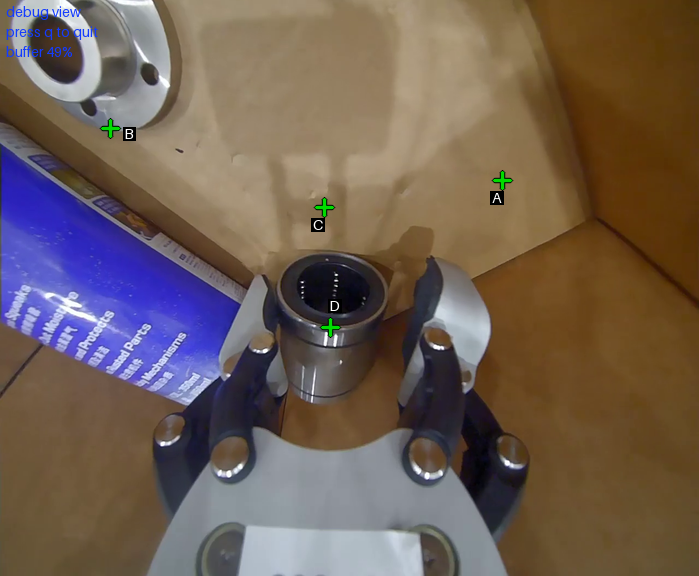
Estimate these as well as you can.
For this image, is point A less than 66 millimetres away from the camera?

no

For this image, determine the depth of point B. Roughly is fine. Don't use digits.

ninety-three millimetres

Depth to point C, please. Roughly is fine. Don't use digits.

one hundred twenty-one millimetres

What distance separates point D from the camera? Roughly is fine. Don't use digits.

ninety-seven millimetres

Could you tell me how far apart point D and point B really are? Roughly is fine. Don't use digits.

one hundred fourteen millimetres

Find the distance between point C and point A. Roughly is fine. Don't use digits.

seventy-nine millimetres

